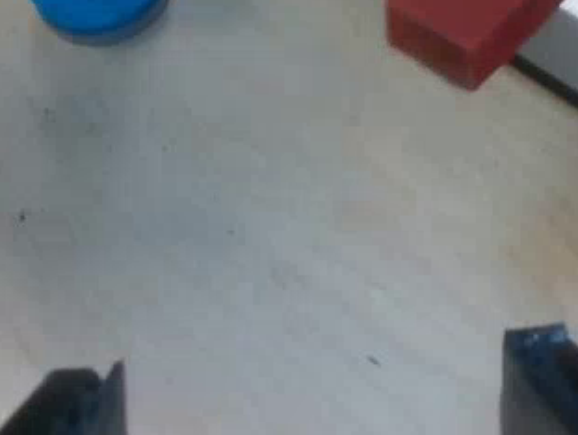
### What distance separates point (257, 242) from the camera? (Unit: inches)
14.6

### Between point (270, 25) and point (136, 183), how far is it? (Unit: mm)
78

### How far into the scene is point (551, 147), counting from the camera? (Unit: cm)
37.3

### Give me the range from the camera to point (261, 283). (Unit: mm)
364

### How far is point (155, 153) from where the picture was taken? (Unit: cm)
39.2

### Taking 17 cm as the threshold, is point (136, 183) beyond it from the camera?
Yes

